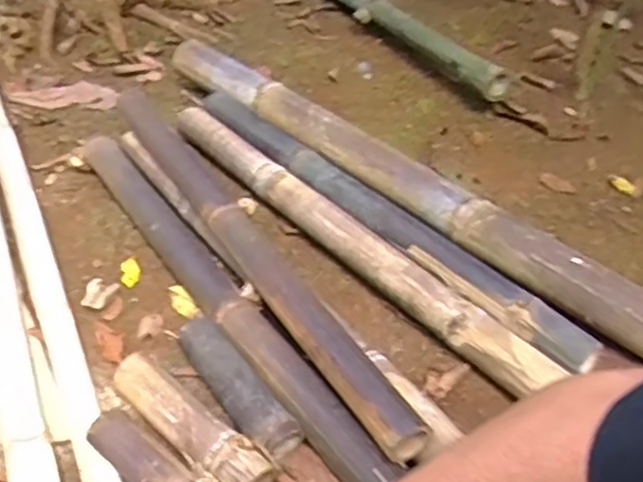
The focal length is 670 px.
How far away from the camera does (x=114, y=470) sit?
806mm

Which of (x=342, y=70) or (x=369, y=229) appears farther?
(x=342, y=70)

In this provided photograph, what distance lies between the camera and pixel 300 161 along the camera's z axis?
1.26 meters

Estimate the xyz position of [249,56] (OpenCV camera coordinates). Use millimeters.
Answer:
(-194, -494, 1812)

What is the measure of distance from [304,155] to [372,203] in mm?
180

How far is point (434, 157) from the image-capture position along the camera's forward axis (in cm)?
139.5

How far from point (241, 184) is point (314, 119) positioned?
0.20m

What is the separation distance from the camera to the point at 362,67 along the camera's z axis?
1681 mm

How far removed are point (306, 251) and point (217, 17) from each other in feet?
3.20

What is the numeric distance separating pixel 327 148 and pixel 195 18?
0.78 metres

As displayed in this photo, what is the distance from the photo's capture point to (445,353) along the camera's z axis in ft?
3.27

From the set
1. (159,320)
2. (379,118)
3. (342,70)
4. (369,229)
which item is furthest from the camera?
(342,70)

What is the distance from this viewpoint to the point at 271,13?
6.290 ft

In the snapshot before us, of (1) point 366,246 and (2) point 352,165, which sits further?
(2) point 352,165

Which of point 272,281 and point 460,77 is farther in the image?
point 460,77

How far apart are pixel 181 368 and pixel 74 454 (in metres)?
0.19

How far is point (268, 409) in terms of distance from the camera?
844 mm

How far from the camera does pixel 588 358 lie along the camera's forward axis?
37.81 inches

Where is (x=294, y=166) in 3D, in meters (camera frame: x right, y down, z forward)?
(-0.053, -0.140, 1.264)

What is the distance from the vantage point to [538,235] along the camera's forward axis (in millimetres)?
1077

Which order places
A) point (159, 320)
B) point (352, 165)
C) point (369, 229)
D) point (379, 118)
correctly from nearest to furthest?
1. point (159, 320)
2. point (369, 229)
3. point (352, 165)
4. point (379, 118)

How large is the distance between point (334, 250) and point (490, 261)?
257 mm

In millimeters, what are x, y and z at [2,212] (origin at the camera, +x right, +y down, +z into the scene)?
(-563, -51, 1148)
